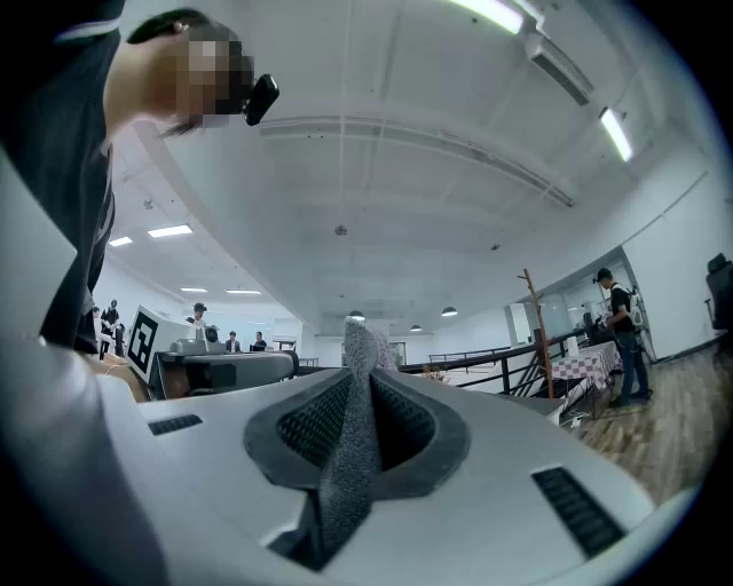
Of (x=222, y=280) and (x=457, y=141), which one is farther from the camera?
(x=222, y=280)

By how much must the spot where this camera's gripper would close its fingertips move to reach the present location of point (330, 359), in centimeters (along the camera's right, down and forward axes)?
(-146.9, 347.1, 772.8)

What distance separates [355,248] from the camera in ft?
14.115

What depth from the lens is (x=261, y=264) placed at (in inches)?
95.19

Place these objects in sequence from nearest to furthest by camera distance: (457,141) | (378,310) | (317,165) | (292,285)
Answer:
1. (457,141)
2. (317,165)
3. (292,285)
4. (378,310)

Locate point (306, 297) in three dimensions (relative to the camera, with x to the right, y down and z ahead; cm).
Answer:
(-165.0, 32.4, 506.4)

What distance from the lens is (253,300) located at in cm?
558.3

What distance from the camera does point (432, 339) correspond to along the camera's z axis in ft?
26.186

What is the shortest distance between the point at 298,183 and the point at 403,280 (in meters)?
4.391

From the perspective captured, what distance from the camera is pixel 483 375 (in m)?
4.619

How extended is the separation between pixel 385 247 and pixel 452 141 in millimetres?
2831

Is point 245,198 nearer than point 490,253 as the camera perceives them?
Yes

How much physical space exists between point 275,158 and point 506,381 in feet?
13.164

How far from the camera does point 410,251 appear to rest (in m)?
4.354

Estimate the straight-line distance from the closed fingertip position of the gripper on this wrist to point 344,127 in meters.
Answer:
2.285

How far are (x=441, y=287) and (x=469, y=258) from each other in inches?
74.14

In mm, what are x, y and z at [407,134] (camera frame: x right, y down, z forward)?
(554, -1836, 1663)

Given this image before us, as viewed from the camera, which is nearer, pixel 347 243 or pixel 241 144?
pixel 241 144

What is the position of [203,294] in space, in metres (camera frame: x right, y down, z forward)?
(-5.707, 0.309, 4.983)

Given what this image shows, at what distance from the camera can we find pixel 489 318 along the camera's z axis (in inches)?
191.96

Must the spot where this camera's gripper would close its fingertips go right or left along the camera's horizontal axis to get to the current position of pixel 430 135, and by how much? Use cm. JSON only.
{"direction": "right", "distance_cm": 80.9}

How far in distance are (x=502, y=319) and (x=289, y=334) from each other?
6847 mm

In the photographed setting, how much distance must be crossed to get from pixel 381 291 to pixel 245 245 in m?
5.109

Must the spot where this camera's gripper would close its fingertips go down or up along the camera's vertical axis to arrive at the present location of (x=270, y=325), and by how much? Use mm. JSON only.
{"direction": "down", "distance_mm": 1295}

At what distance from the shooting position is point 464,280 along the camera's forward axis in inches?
221.87

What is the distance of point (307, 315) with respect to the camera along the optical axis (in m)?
5.408

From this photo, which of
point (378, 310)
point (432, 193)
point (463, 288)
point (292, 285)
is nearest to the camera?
point (432, 193)
